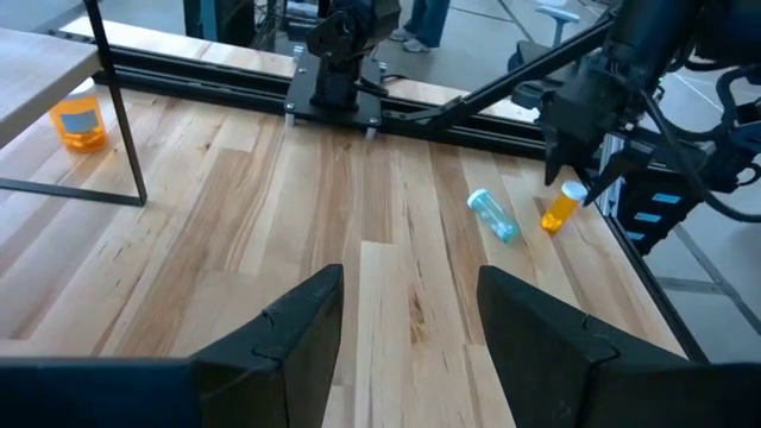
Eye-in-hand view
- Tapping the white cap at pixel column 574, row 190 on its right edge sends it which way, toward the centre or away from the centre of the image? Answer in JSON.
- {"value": "toward the centre"}
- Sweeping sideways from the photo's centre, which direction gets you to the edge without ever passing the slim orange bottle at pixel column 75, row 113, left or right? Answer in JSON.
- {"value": "right"}
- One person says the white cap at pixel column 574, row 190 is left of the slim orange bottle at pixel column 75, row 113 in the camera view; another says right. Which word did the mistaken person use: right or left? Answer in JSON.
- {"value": "left"}
